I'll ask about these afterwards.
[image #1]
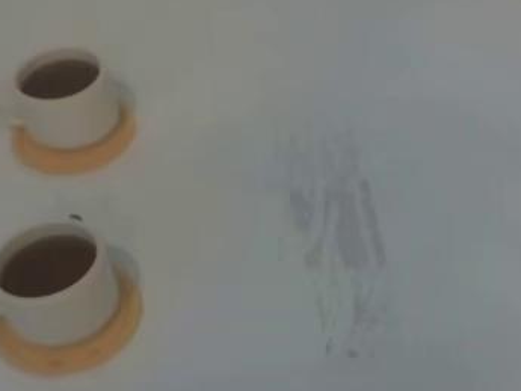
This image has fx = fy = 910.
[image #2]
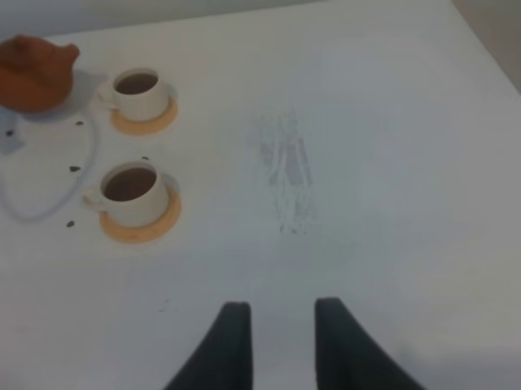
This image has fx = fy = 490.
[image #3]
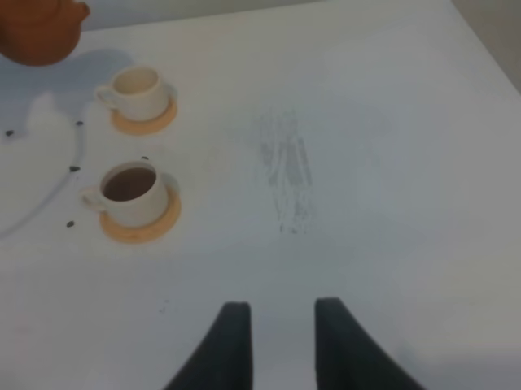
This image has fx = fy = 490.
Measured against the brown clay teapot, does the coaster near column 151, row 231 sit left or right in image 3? right
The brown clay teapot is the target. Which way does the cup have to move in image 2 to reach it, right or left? left
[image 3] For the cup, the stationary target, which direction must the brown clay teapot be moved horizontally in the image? right
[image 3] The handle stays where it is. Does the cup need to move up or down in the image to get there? down
